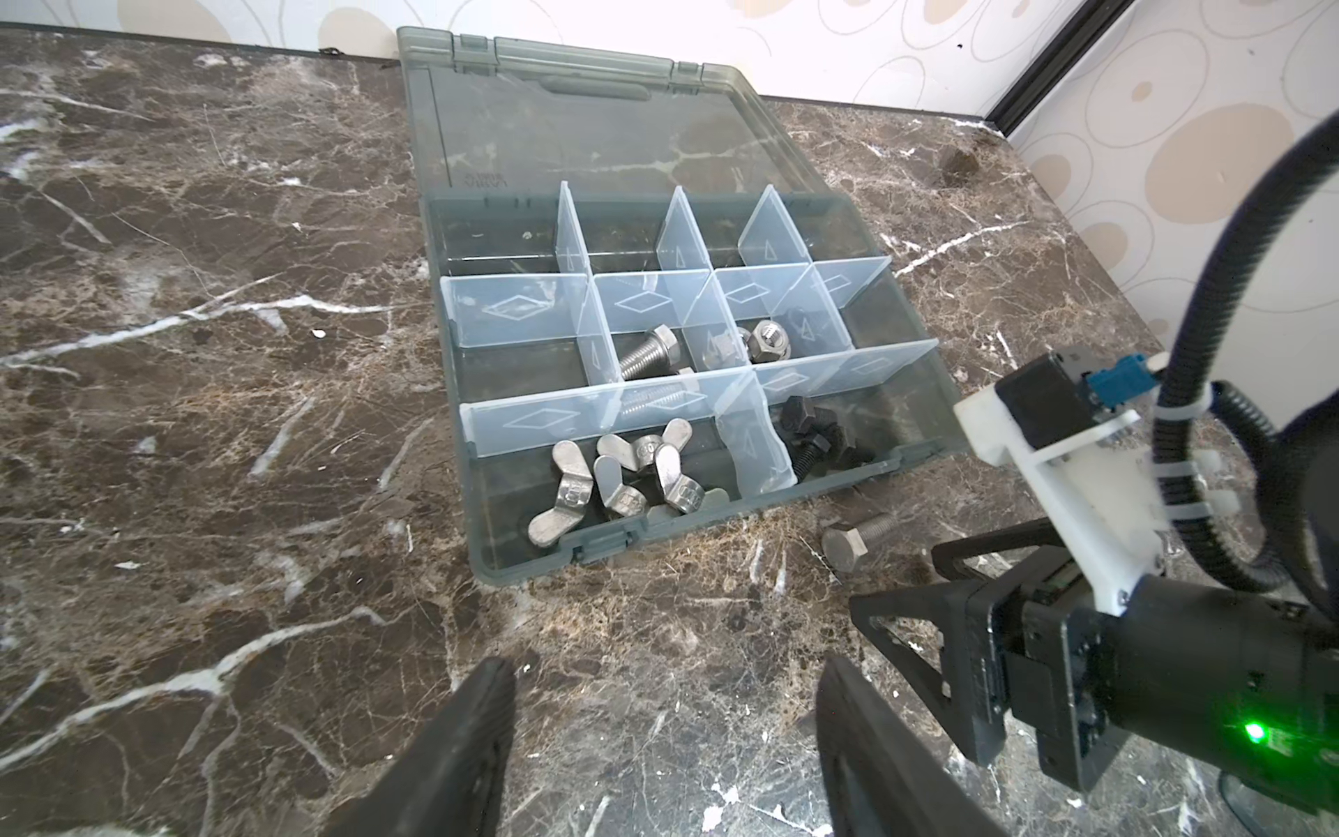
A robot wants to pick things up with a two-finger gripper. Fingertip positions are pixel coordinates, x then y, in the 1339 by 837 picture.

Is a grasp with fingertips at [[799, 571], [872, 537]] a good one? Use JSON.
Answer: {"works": true}

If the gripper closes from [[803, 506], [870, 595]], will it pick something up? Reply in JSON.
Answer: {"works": false, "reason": "blocked"}

